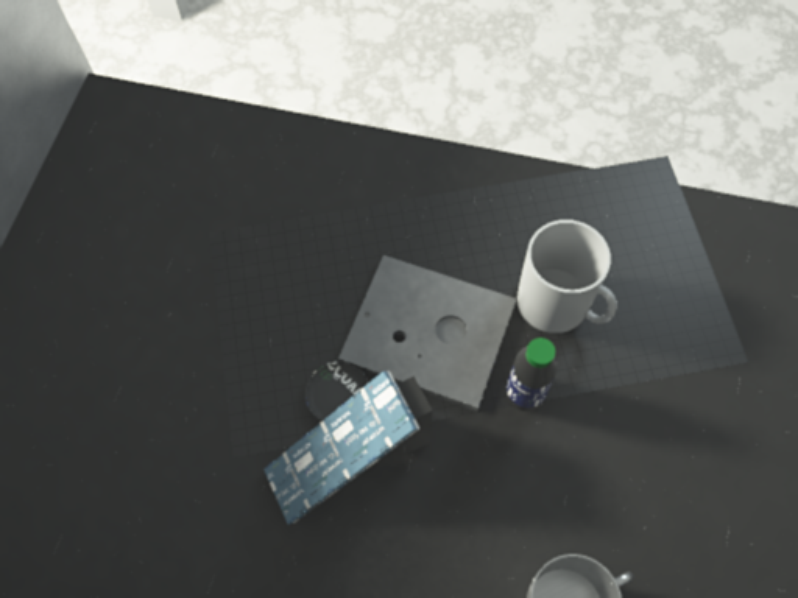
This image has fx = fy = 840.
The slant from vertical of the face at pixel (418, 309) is 90°.
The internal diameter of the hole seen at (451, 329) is 40 mm.
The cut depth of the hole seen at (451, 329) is 7 mm.
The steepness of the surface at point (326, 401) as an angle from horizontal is 0°.
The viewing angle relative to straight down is 25°.
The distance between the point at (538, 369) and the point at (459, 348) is 149 mm.
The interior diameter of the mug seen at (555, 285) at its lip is 89 mm.
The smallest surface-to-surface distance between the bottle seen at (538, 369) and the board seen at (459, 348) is 24 mm.
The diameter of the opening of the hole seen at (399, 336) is 17 mm.
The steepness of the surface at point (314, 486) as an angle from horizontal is 40°.
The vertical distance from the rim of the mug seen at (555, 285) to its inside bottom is 118 mm.
